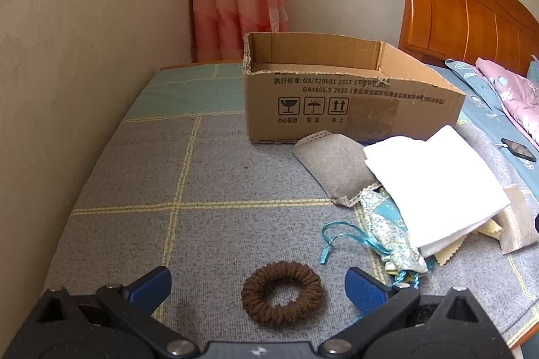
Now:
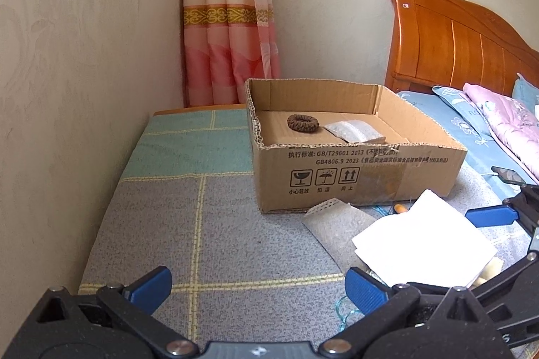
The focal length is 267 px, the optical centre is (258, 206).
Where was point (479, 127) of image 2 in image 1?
[490, 102]
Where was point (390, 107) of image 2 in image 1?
[392, 61]
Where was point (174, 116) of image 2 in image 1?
[179, 69]
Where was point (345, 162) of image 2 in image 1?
[333, 91]
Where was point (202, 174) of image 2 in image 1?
[199, 113]
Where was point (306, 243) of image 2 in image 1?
[294, 170]
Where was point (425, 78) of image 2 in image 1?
[437, 51]
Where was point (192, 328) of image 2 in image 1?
[169, 243]
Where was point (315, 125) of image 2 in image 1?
hidden
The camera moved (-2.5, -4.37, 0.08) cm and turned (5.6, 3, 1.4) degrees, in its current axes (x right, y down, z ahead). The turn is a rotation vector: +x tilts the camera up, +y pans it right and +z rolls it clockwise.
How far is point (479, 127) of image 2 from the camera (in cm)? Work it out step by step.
In image 1: (490, 102)
Lens distortion: too large to triangulate
Depth: about 75.5 cm
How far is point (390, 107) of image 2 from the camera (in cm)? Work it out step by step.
In image 1: (392, 61)
Lens distortion: too large to triangulate
Depth: about 39.4 cm
